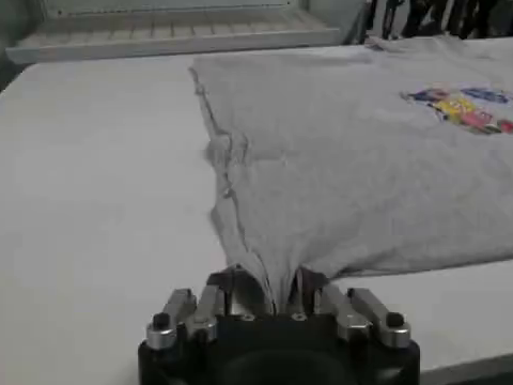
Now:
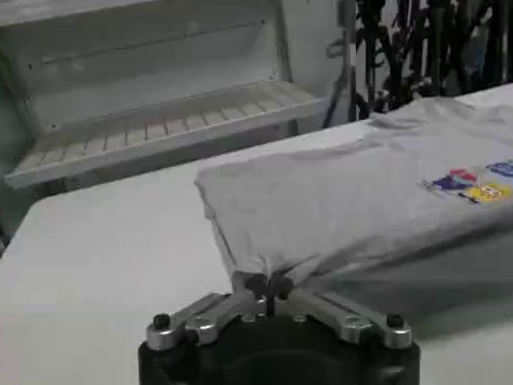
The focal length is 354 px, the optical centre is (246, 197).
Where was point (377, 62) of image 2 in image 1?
out of view
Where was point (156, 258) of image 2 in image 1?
[140, 114]
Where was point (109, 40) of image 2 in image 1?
out of view
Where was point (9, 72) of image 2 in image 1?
out of view
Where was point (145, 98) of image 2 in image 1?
[156, 0]
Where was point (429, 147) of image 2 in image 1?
[415, 69]
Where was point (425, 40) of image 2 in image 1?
out of view
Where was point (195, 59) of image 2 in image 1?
out of view
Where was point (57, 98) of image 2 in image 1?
out of view
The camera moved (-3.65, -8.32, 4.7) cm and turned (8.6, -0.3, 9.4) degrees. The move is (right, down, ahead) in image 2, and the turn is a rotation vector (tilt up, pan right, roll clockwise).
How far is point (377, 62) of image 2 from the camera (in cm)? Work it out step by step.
In image 1: out of view, so can't triangulate
Depth ≈ 115.6 cm
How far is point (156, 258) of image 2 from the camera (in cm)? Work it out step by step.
In image 1: (140, 114)
Lens distortion: small
Without the rotation = (140, 114) rotated by (-8.6, 0.3, -9.4) degrees = (136, 186)
Parallax in y = 186 − 258 = -72 px
Pixels from centre = 186 − 197 = -11 px
Depth = (focal length × move down − pixels from centre × move ahead) / parallax = (354 × (-8.32) − (-11) × 4.7) / (-72) = (-2945.28 − (-51.7)) / (-72) = -2893.58 / (-72) = 40.2 cm
